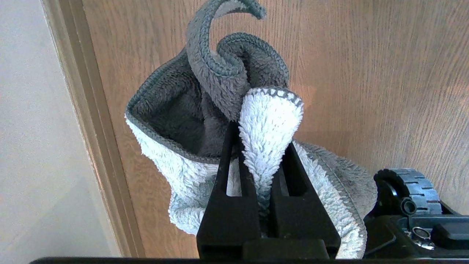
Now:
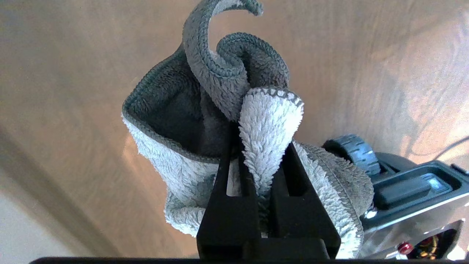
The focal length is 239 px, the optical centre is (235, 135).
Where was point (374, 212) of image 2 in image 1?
[430, 247]
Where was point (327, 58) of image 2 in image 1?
[396, 79]
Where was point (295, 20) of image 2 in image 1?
[371, 33]
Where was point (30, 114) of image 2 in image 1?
[123, 61]
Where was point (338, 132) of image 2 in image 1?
[394, 165]
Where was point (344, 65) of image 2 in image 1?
[414, 91]
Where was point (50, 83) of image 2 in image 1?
[147, 38]
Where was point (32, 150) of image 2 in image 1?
[110, 94]
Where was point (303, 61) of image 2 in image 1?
[371, 76]
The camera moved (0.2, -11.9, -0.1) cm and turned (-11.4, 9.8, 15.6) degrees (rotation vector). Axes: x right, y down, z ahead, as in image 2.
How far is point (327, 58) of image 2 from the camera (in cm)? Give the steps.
Same point in image 1: (396, 79)
Lens distortion: small
Corrected for the turn = (396, 79) rotated by (11.4, -9.8, -15.6) degrees = (327, -3)
Disparity in y = -3 - 58 = -61 px
Pixels from centre = -3 - 135 = -138 px
Depth = (focal length · move down - pixels from centre · move ahead) / disparity = (239 · (-11.9) - (-138) · (-0.1)) / (-61) = (-2844.1 - 13.8) / (-61) = -2857.9 / (-61) = 46.9 cm
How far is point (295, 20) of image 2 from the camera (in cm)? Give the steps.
Same point in image 1: (371, 33)
Lens distortion: small
Corrected for the turn = (371, 33) rotated by (11.4, -9.8, -15.6) degrees = (295, -49)
Disparity in y = -49 - 20 = -69 px
Pixels from centre = -49 - 135 = -184 px
Depth = (focal length · move down - pixels from centre · move ahead) / disparity = (239 · (-11.9) - (-184) · (-0.1)) / (-69) = (-2844.1 - 18.4) / (-69) = -2862.5 / (-69) = 41.5 cm
